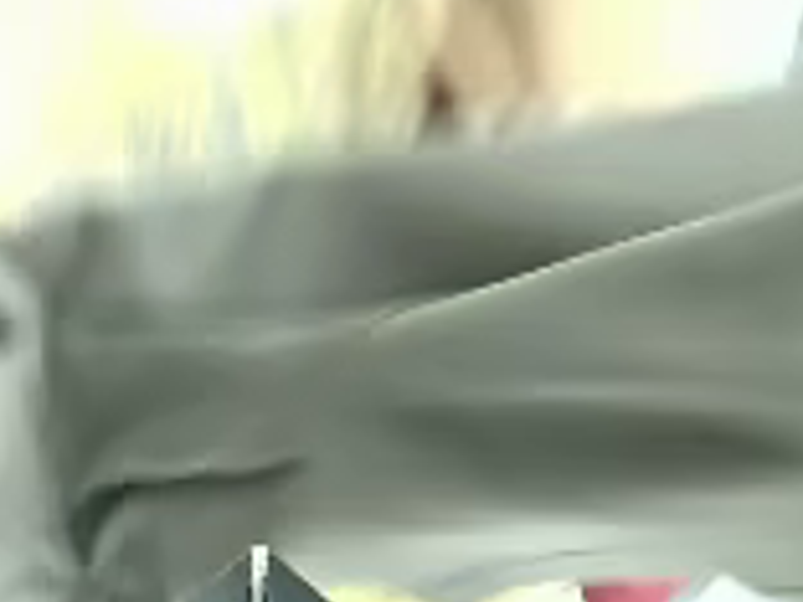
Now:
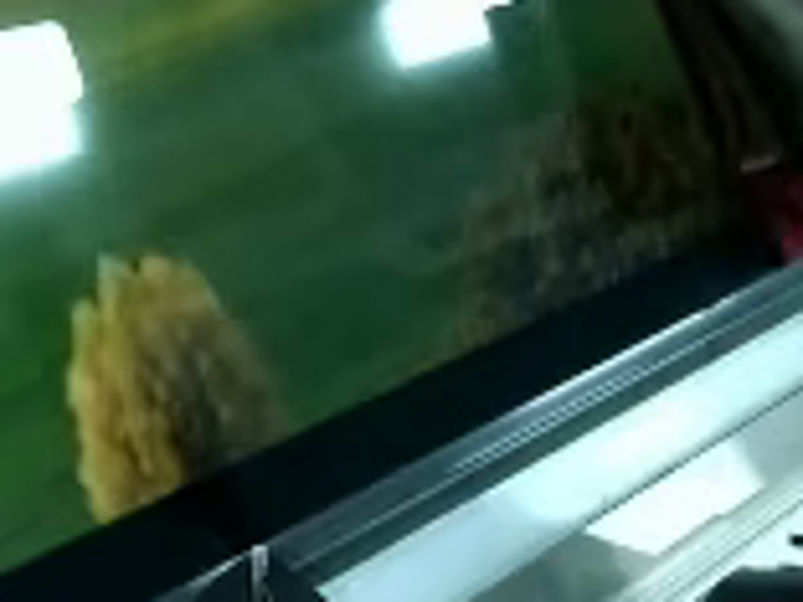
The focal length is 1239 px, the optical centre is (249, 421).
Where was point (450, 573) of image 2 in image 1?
out of view
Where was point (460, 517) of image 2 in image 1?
out of view
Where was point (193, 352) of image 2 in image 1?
out of view
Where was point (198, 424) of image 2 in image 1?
out of view
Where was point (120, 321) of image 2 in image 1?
out of view
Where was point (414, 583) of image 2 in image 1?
out of view
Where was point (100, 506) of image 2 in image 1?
out of view
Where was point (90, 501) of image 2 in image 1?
out of view
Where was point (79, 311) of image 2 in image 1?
out of view
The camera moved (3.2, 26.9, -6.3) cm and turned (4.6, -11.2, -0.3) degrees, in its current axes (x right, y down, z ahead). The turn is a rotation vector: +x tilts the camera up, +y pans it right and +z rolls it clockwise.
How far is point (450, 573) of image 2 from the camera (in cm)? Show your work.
In image 1: out of view, so can't triangulate
Estimated depth ≈ 54.2 cm
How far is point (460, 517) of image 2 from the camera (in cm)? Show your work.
In image 1: out of view, so can't triangulate
Estimated depth ≈ 54.8 cm
